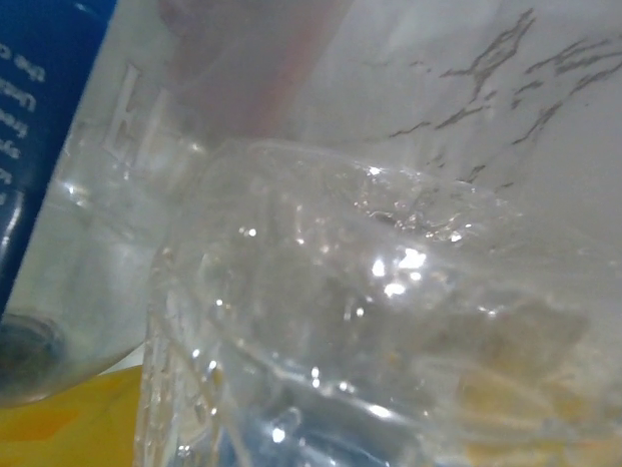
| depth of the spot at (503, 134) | 0.077m |
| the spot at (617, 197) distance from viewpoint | 0.075m |
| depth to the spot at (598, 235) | 0.077m |
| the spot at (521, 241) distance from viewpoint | 0.081m |
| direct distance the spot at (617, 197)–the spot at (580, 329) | 0.028m |
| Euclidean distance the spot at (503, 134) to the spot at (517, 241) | 0.022m |
